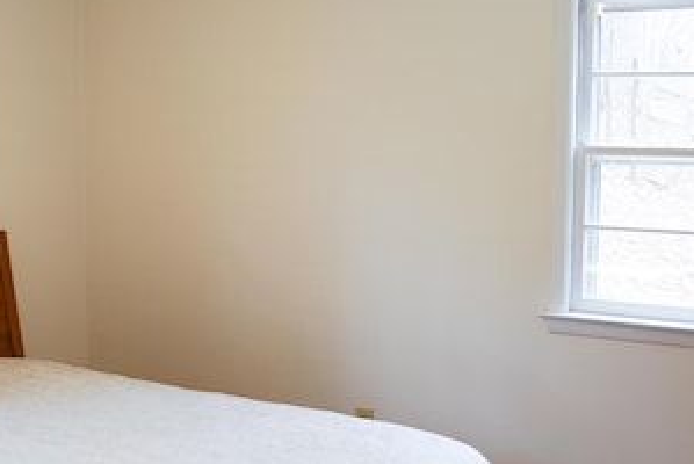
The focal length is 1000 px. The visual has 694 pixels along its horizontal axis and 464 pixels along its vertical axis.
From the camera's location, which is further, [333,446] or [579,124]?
[579,124]

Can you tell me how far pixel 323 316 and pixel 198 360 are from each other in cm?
69

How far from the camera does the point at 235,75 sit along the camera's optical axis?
13.9 ft

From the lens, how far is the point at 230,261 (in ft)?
14.2

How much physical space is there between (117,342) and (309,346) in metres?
1.03

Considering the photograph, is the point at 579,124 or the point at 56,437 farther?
the point at 579,124

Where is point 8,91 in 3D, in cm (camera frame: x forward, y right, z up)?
(423, -146, 61)

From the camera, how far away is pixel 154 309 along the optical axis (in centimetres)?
454

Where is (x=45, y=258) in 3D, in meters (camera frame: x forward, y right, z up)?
(4.47, -1.37, -0.12)

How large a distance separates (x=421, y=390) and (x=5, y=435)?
164 cm

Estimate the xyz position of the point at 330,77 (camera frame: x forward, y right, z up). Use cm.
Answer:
(403, -7, 62)

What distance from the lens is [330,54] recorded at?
13.2 feet

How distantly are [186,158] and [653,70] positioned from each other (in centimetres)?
196

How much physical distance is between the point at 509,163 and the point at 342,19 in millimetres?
886

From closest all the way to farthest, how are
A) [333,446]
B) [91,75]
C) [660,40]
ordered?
[333,446] → [660,40] → [91,75]

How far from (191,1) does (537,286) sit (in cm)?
191

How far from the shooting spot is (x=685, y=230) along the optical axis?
11.8 feet

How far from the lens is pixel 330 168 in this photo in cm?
407

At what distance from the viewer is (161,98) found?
4.42m

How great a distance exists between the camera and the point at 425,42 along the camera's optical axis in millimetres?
3827

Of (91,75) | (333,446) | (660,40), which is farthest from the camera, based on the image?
(91,75)

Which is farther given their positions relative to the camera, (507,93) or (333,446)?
(507,93)

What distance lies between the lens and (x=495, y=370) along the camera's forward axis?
12.6 feet
